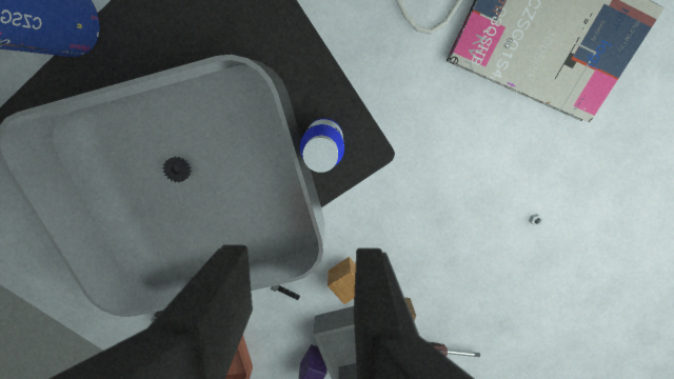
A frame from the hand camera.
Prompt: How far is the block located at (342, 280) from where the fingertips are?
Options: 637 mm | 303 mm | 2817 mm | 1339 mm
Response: 303 mm

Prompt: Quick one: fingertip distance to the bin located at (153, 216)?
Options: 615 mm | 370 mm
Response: 370 mm

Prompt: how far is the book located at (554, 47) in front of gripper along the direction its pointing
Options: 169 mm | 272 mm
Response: 272 mm

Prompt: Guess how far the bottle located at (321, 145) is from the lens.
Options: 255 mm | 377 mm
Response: 255 mm

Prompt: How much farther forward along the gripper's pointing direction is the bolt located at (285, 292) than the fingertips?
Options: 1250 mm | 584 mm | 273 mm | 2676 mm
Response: 273 mm

